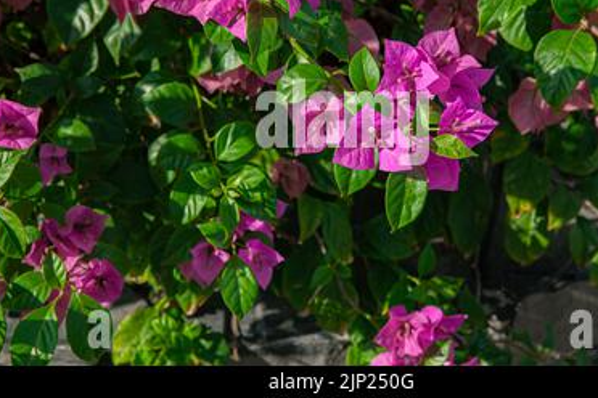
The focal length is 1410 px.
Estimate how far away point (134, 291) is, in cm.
150.6
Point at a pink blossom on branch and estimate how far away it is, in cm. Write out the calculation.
Position in the image: (413, 334)
Edges: (372, 363), (463, 315)
Apparent size = √((463 - 372)² + (363 - 315)²) = 103 px
Actual size ≈ 9.5 cm
Distance = focal length · actual size / apparent size = 1410 · 9.5 / 103 = 130.0 cm
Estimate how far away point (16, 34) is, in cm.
134.1
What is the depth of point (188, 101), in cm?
123.2
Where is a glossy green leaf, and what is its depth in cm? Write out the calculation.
Position in the image: (563, 63)
Edges: (547, 100), (579, 31)
Apparent size = √((579 - 547)² + (100 - 31)²) = 76 px
Actual size ≈ 5.9 cm
Distance = focal length · actual size / apparent size = 1410 · 5.9 / 76 = 109.5 cm
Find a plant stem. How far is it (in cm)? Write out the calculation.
Position in the image: (203, 122)
Edges: (193, 82), (212, 161)
Apparent size = √((212 - 193)² + (161 - 82)²) = 81 px
Actual size ≈ 6.9 cm
Distance = focal length · actual size / apparent size = 1410 · 6.9 / 81 = 120.1 cm
